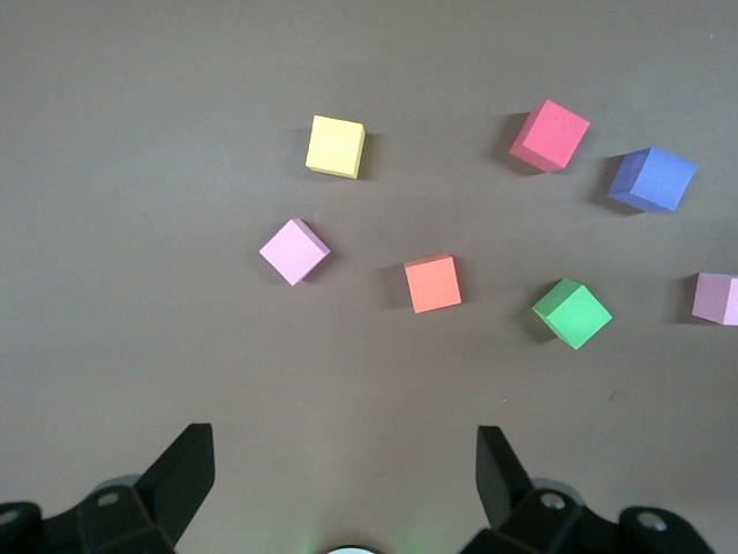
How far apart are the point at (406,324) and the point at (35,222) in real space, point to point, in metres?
~0.553 m

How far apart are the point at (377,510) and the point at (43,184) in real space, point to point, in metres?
~0.685 m

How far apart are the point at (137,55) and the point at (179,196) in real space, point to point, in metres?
~0.193 m

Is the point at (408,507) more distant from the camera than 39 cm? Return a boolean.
True

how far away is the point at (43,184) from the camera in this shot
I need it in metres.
0.628 m.

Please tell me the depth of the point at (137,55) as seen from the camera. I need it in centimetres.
Estimated at 59.9 cm.

